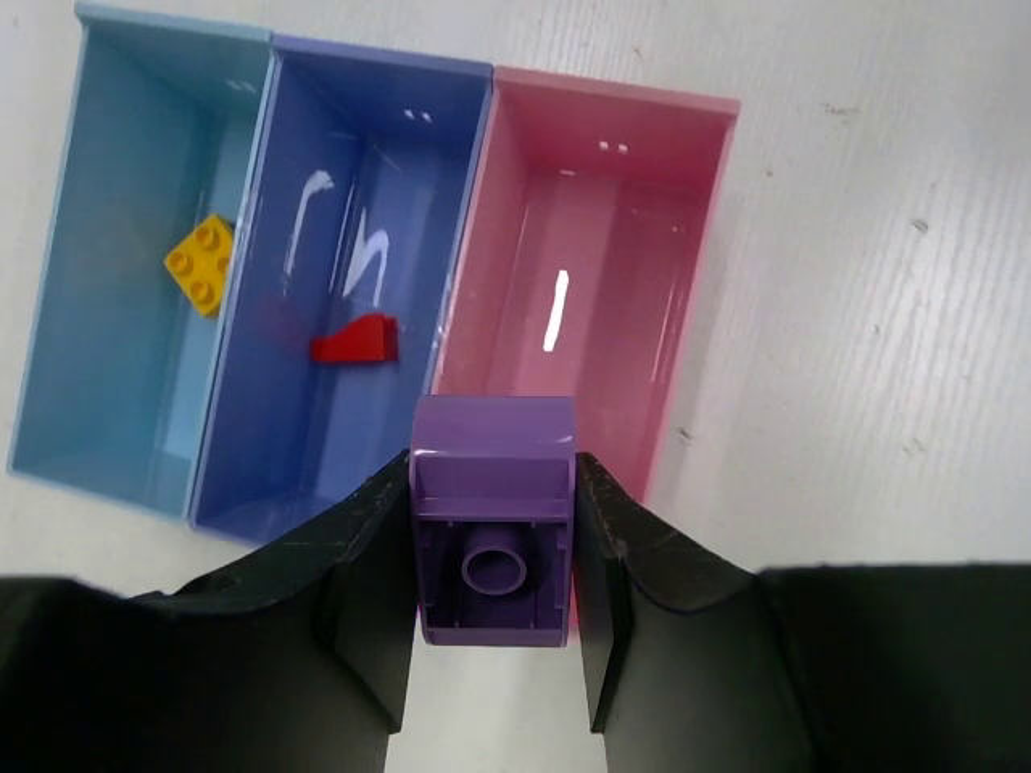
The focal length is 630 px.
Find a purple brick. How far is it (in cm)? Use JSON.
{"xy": [492, 474], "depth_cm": 12.0}
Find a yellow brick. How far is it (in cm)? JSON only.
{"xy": [198, 264], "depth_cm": 26.1}
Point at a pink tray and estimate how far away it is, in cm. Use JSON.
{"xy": [600, 173], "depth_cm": 25.2}
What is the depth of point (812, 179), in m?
0.244
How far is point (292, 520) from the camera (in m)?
0.235
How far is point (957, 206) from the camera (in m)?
0.237
